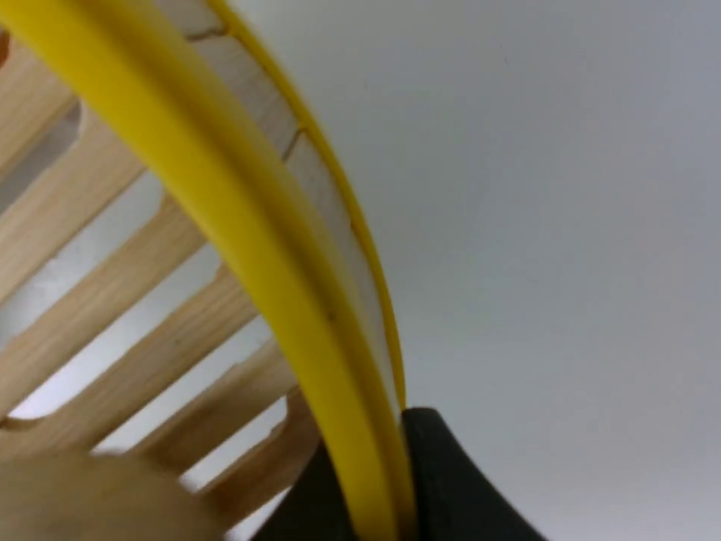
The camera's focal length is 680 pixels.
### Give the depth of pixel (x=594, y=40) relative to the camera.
About 256 mm from the camera.

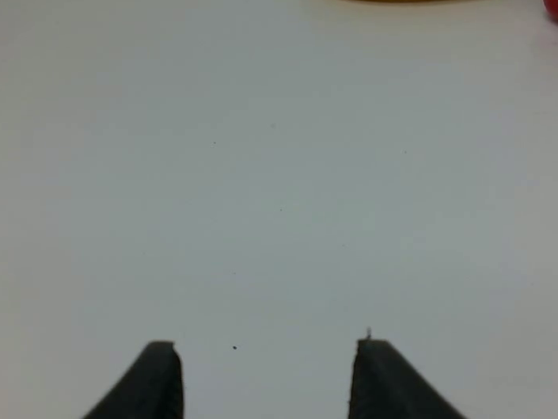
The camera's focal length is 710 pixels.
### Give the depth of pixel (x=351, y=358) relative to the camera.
About 275 mm from the camera.

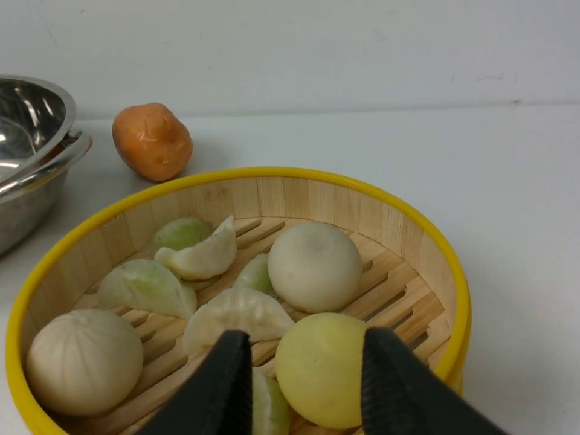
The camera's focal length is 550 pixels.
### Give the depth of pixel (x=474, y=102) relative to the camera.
About 560 mm from the camera.

